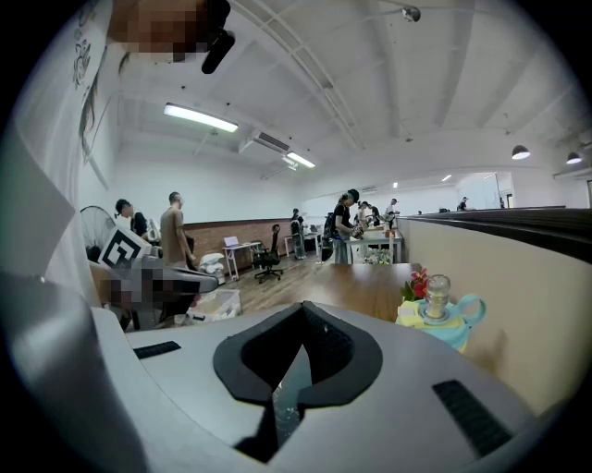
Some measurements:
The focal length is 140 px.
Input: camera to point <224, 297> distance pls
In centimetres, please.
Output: Its depth is about 169.8 cm.
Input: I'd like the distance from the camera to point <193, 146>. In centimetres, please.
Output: The depth is 241.4 cm.
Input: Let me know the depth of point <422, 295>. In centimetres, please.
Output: Estimated at 24.8 cm.
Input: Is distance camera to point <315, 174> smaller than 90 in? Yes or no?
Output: No
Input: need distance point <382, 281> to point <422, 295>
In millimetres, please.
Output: 365 mm
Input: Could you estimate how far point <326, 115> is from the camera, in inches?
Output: 98.8 in.
